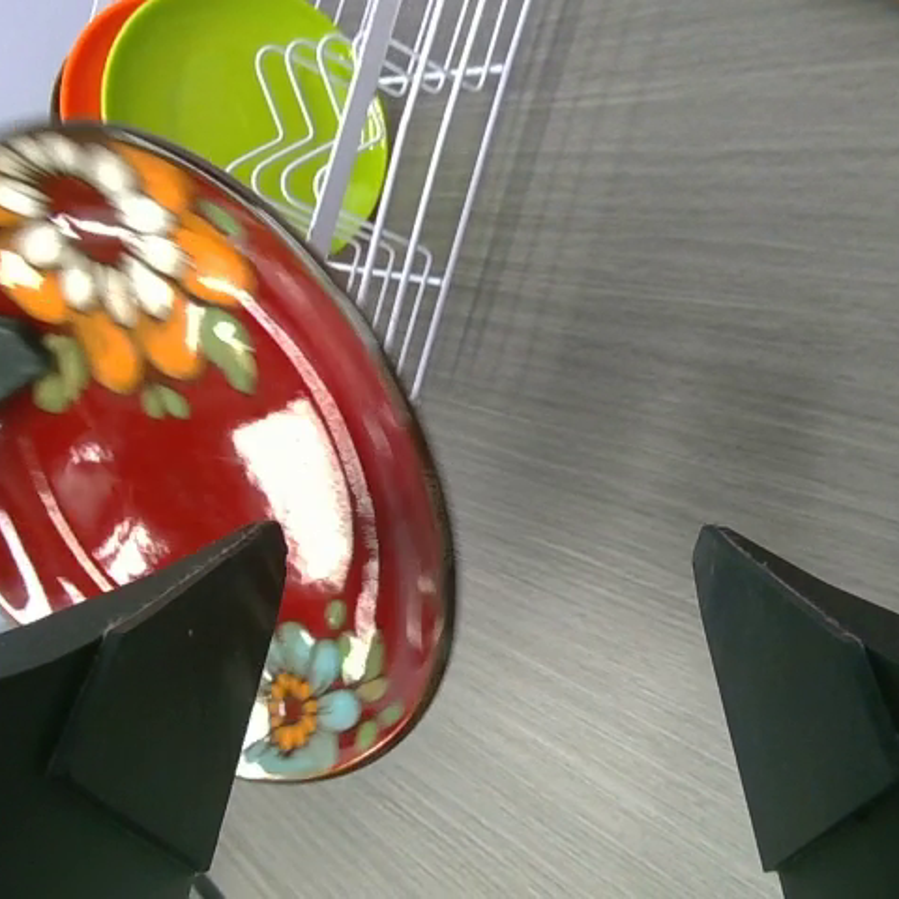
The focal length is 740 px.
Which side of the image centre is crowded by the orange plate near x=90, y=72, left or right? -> Left
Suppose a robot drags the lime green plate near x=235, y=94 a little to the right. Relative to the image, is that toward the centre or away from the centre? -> Toward the centre
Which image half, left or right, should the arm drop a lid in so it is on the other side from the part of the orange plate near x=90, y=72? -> Right
